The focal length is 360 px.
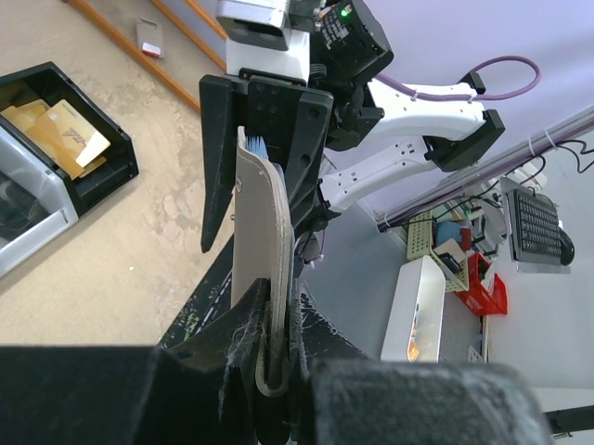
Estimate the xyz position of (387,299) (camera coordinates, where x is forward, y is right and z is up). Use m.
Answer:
(0.917, 0.218, -0.189)

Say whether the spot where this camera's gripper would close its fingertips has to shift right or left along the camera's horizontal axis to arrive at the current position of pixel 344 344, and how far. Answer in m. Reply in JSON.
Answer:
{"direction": "right", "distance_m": 0.018}

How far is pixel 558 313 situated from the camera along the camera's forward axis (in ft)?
8.92

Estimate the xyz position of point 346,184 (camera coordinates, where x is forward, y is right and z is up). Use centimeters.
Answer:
(63.2, 7.9, 7.3)

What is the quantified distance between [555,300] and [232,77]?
3.35 metres

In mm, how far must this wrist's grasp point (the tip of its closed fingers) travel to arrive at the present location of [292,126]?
152

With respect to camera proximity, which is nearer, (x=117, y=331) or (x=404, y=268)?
(x=117, y=331)

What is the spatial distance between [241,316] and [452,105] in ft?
1.48

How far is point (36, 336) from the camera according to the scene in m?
0.42

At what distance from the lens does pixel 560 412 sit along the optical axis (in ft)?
2.93

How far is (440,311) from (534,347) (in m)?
2.38

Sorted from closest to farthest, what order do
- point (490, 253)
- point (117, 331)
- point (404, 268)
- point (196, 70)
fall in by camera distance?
point (117, 331)
point (196, 70)
point (404, 268)
point (490, 253)

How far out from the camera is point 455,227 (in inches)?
46.38

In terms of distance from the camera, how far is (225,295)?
2.035 ft

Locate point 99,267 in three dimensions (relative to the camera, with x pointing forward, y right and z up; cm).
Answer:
(50.2, -28.3, -5.9)

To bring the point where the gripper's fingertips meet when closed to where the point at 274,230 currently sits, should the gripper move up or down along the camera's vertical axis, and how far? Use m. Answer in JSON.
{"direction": "up", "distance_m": 0.023}

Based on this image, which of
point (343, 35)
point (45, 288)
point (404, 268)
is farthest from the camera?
point (404, 268)

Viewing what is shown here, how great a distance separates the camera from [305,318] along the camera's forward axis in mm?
101

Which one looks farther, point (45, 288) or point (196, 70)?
point (196, 70)

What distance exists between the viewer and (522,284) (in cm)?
314.7

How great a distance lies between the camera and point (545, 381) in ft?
8.07

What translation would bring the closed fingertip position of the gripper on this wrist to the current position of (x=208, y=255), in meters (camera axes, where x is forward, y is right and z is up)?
(0.480, -0.154, -0.027)

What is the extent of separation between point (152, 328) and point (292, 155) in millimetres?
389

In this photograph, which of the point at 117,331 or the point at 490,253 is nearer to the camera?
the point at 117,331

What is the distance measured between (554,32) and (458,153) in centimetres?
35.7

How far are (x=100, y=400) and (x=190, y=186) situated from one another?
66.1 cm

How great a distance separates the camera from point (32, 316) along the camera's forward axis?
430 millimetres
